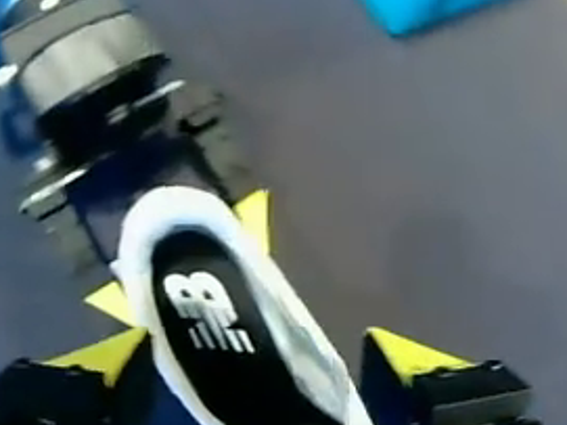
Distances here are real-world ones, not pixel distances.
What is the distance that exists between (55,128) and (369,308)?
0.234 meters

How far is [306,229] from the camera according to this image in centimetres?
30.9

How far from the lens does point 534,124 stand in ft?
1.255

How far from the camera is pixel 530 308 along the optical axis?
0.336m

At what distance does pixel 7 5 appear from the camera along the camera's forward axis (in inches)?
6.92

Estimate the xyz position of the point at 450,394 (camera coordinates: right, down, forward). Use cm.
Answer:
(3.5, 3.8, 8.1)

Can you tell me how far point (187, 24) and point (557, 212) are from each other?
1.234ft

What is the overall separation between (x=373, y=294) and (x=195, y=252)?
13.5cm

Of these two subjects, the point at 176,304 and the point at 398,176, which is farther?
the point at 398,176

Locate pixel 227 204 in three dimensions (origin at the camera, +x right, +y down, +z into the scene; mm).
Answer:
(-33, -5, 258)

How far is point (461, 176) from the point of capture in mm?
347

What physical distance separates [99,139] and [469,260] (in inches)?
11.18

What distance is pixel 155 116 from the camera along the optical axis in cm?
22.1

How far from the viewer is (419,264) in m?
0.322

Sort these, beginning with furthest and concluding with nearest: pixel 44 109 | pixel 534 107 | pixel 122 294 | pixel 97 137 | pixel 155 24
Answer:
pixel 534 107 → pixel 155 24 → pixel 122 294 → pixel 97 137 → pixel 44 109

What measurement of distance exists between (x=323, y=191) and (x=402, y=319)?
11.1 centimetres

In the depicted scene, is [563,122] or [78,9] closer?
[78,9]

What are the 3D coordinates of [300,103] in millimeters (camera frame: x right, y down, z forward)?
(13, -83, 329)

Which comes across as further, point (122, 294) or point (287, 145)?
point (287, 145)

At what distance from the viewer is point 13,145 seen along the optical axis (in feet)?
0.899

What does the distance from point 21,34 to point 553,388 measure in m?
0.469

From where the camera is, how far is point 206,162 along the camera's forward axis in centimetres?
25.2

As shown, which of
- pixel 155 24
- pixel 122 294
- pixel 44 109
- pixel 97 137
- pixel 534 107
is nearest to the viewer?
pixel 44 109
